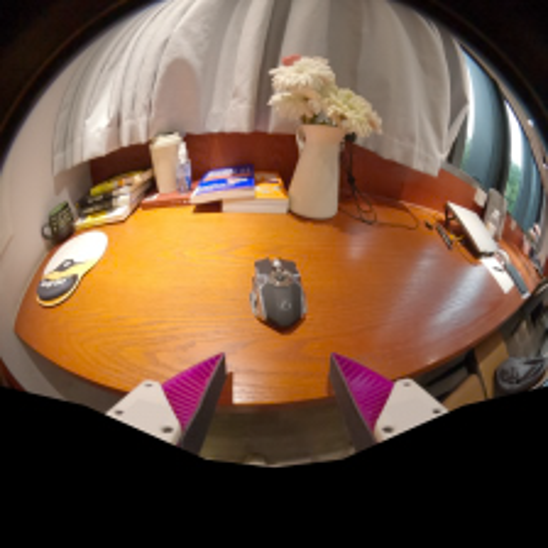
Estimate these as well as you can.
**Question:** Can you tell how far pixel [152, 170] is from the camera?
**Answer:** 0.477 m

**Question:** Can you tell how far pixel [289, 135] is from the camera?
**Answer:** 0.543 m

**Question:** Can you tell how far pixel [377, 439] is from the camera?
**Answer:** 0.055 m

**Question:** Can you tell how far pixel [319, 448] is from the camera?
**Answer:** 0.730 m

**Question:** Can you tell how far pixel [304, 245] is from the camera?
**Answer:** 0.396 m

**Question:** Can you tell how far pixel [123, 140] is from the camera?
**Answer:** 0.324 m

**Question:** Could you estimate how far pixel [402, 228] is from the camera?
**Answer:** 0.512 m

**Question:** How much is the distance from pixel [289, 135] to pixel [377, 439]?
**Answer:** 0.681 m

